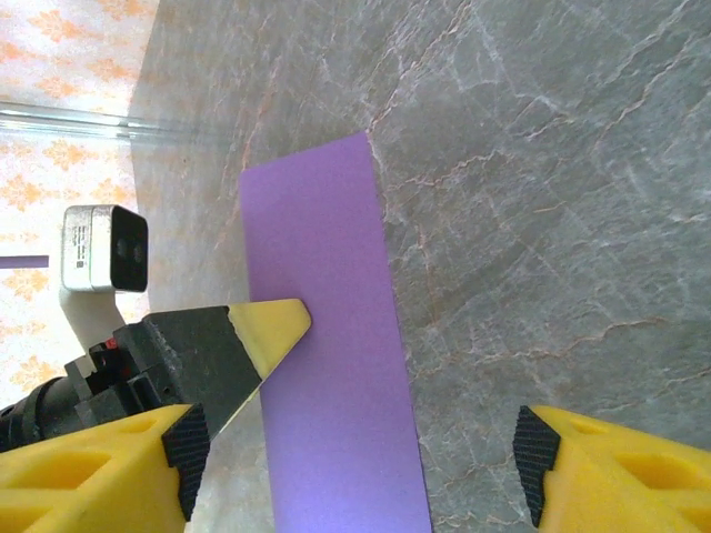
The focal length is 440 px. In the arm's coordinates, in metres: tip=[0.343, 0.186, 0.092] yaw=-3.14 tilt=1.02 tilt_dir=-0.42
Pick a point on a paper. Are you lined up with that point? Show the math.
Paper: at (322, 278)
Where the gripper would land, going straight down: (559, 362)
Error right in the picture ≈ -0.126 m
Error up in the picture ≈ 0.013 m
Picture right, in the arm's axes = (cos(yaw), sin(yaw)) = (cos(-3.14), sin(-3.14)) = (-1.000, -0.002)
Picture up, in the arm's axes = (-sin(yaw), cos(yaw)) = (0.002, -1.000)
Move = error right × picture right + error up × picture up = -0.126 × (-1.000, -0.002) + 0.013 × (0.002, -1.000) = (0.126, -0.013) m
Target = tip + move = (0.343, 0.186) + (0.126, -0.013) = (0.469, 0.173) m
Distance to move = √(0.126² + (-0.013)²) = 0.127 m
Lined up (within 0.02 m)? 0.127 ≥ 0.02, so no
